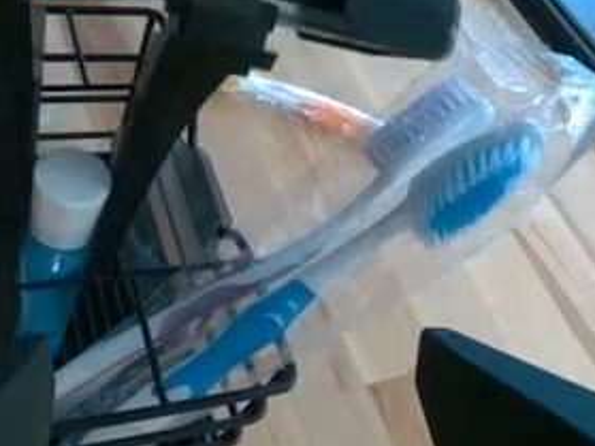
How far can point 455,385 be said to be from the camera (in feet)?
0.32

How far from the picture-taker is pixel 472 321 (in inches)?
14.39

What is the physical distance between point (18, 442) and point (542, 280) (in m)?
0.36

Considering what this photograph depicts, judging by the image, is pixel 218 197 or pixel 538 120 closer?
pixel 538 120

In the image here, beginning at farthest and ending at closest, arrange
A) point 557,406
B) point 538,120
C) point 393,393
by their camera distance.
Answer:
point 393,393 > point 538,120 > point 557,406

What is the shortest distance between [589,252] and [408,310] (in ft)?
0.46

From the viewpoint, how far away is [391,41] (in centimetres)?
18.2

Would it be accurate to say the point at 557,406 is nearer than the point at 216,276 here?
Yes

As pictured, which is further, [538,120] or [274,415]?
[274,415]

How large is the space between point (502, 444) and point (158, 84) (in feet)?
0.41

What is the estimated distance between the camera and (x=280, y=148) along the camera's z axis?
38.4 centimetres

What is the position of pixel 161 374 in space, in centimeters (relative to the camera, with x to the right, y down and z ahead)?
(-3.8, 4.2, 19.0)

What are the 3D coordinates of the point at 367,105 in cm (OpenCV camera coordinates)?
(4.1, -7.1, 43.3)

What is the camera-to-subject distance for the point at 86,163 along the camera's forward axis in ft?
0.63

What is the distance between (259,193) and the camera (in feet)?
1.18

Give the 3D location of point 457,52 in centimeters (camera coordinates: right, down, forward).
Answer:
(3.9, -4.3, 18.4)

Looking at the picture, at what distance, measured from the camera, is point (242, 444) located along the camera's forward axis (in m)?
0.28

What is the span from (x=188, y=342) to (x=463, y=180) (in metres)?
0.09

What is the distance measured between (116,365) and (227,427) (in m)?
0.04

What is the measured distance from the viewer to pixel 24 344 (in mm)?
93

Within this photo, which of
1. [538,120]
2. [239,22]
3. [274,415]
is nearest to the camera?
[538,120]

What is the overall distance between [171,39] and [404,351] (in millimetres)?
213

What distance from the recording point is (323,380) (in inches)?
12.24
